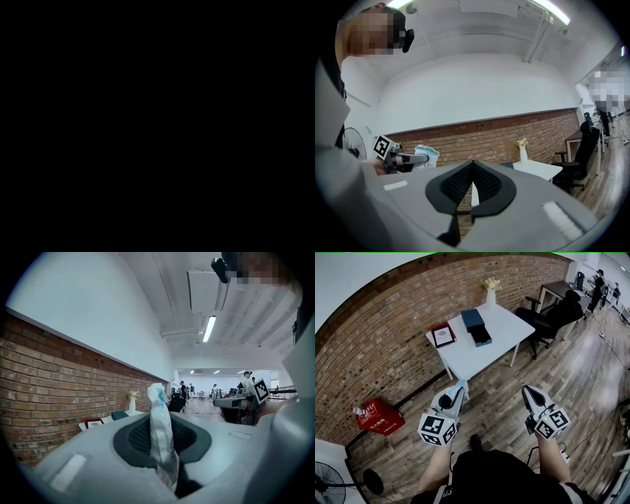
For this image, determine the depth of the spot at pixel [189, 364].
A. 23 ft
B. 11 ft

B

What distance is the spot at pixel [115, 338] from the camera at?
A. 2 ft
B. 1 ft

A

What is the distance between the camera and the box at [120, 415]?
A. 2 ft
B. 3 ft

A

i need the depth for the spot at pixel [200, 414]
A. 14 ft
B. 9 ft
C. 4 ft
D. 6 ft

B

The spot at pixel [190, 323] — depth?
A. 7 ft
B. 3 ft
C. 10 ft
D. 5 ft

A

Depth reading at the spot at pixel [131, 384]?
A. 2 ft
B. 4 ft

B

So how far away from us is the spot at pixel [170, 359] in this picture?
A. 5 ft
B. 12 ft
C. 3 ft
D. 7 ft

B

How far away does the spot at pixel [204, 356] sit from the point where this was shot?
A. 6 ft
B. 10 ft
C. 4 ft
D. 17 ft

B

